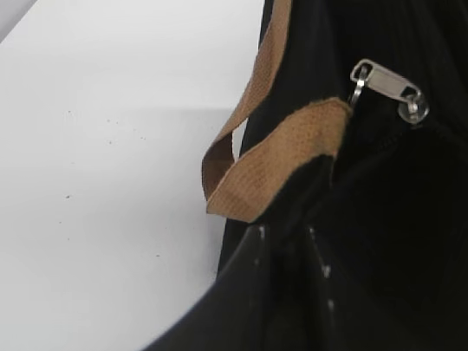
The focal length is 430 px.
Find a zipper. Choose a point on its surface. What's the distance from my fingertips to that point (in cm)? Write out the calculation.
Where the fingertips would meet: pixel (287, 271), depth ≈ 12.0 cm
Zipper: pixel (368, 74), depth ≈ 13.7 cm
Forward = object depth - fingertip depth = 13.7 - 12.0 = 1.7 cm
Right of the fingertips ≈ 2.7 cm
Down from the fingertips ≈ -5.8 cm
Distance = √(forward² + right² + down²) = √(1.7² + 2.7² + (-5.8)²) = 6.6 cm
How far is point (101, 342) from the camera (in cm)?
27.1
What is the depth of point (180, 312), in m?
0.283
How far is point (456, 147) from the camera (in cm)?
12.7
